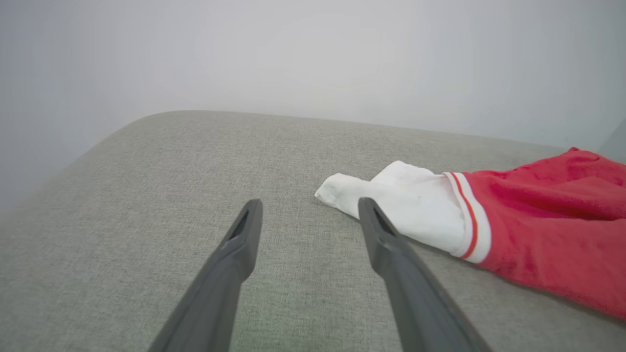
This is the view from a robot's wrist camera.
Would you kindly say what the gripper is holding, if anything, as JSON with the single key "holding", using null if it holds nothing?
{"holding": null}
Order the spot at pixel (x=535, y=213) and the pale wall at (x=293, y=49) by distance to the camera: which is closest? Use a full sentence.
From the camera's viewpoint, the closer of the spot at pixel (x=535, y=213) and the pale wall at (x=293, y=49) is the spot at pixel (x=535, y=213).
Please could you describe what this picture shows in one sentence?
Two dark gripper fingers reach over a grey surface where a crumpled red and white piece of fabric lies to the right, with a pale wall behind.
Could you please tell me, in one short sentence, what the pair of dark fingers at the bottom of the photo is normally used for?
They are normally used for grasping and picking up objects.
